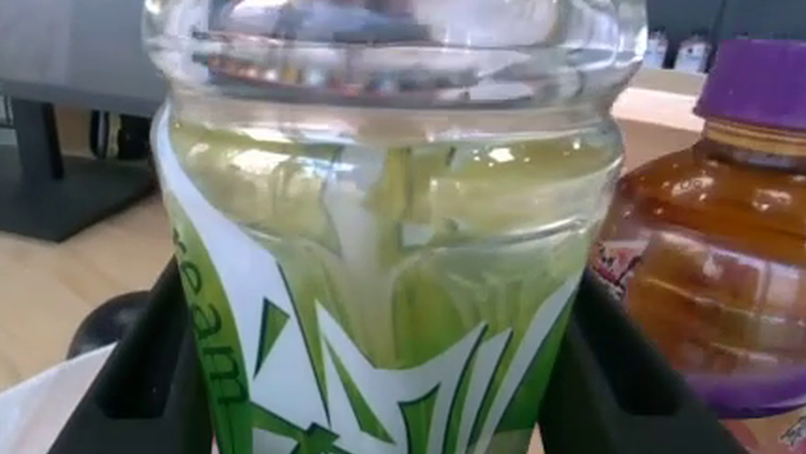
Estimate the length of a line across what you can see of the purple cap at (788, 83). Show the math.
Actual size ≈ 1.8 cm
Endpoints: (783, 128), (793, 42)
Apparent size = √((793 − 783)² + (128 − 42)²) = 87 px
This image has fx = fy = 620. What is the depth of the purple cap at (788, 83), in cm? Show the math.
Distance = focal length × actual size / apparent size = 620 × 1.8 / 87 = 12.8 cm
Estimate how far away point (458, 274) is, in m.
0.072
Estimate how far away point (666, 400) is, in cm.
8.2
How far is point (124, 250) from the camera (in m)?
0.523
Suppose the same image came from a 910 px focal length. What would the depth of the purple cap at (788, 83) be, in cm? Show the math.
Distance = focal length × actual size / apparent size = 910 × 1.8 / 87 = 18.8 cm
